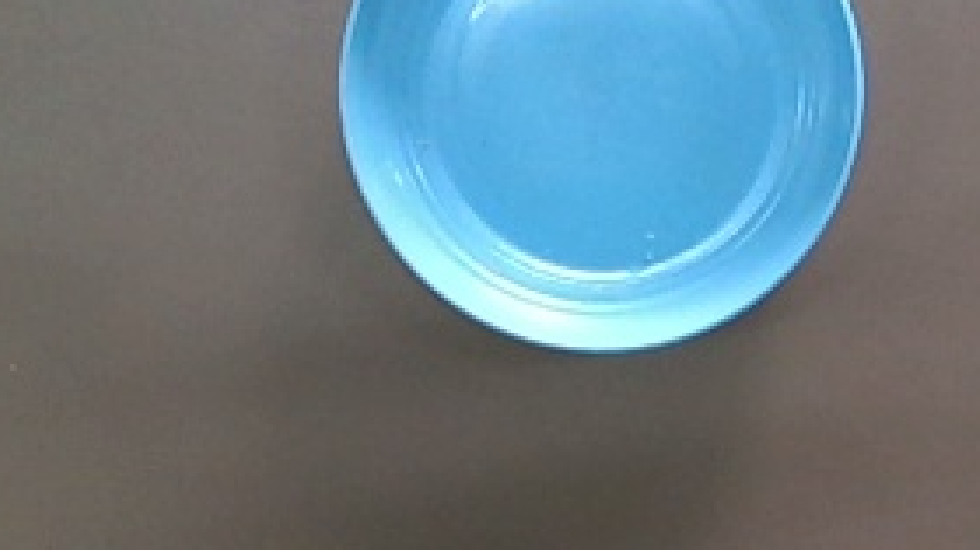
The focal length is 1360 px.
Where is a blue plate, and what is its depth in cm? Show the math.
Location: (600, 68)
Opposite edges: (344, 87), (862, 87)
Apparent size = 862 - 344 = 518 px
True size: about 19.7 cm
Distance = focal length * true size / apparent size = 1360 * 19.7 / 518 = 51.7 cm
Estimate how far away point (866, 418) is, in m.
0.574
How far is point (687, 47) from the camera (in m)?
0.531
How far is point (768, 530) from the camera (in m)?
0.583
